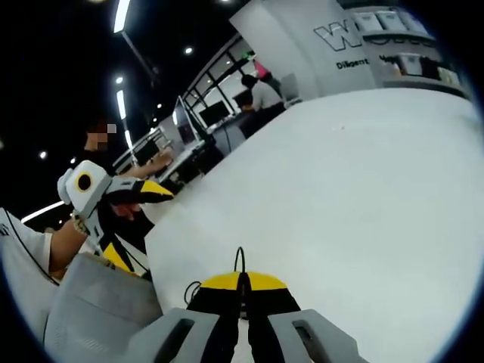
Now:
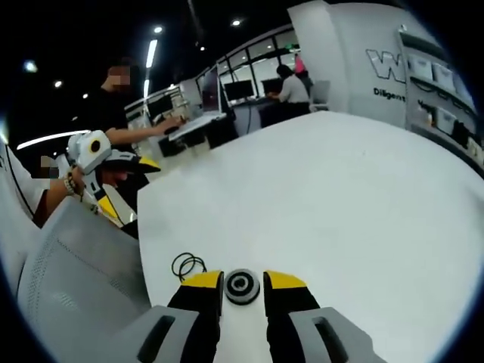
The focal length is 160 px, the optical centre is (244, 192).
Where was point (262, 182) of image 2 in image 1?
[255, 191]
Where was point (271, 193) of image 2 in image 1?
[265, 197]
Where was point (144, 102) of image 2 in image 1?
[131, 153]
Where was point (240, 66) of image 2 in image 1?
[208, 91]
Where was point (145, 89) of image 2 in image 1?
[128, 140]
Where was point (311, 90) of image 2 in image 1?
[280, 89]
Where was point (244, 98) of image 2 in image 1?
[222, 120]
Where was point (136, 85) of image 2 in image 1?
[119, 139]
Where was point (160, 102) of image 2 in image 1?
[146, 148]
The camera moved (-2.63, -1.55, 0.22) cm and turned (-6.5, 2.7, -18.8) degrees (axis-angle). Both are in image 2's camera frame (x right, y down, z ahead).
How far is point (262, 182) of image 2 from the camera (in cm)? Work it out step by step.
In image 1: (255, 191)
Lens distortion: small
Corrected for the turn = (255, 191) rotated by (6.5, -2.7, 18.8) degrees = (250, 175)
Disparity in x = 250 − 262 = -12 px
Pixels from centre = 250 − 244 = 6 px
Depth = (focal length × move right − pixels from centre × move ahead) ÷ disparity = (160 × (-2.63) − 6 × 0.22) ÷ (-12) = (-420.8 − 1.32) ÷ (-12) = -422.12 ÷ (-12) = 35.2 cm
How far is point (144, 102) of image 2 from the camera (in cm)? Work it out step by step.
In image 1: (131, 153)
Lens distortion: too large to triangulate
Estimated depth ≈ 377.4 cm
